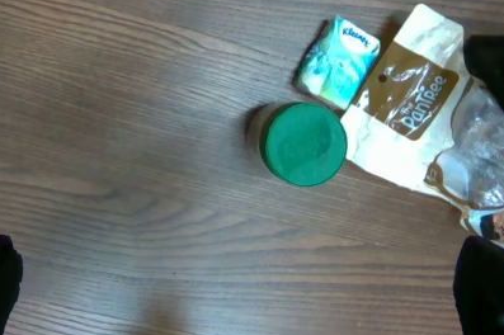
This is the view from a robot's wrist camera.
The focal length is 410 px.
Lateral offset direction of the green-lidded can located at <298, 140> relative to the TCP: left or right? right
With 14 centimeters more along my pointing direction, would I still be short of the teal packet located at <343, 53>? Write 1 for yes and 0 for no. 1
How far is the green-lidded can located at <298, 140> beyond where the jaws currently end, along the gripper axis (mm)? 204
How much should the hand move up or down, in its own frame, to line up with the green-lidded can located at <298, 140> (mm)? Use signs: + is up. -84
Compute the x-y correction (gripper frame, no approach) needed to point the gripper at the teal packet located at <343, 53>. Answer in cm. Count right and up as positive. 11.2, -4.4
